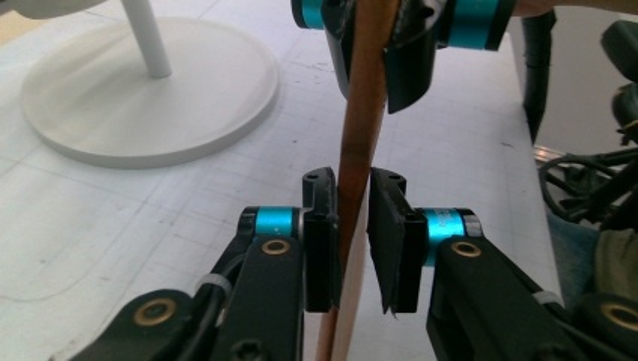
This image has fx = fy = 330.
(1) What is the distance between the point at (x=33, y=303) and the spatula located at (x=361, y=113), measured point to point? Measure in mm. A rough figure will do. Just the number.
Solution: 203
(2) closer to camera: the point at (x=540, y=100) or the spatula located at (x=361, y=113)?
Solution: spatula located at (x=361, y=113)
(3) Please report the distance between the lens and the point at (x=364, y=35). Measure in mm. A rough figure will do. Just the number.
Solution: 75
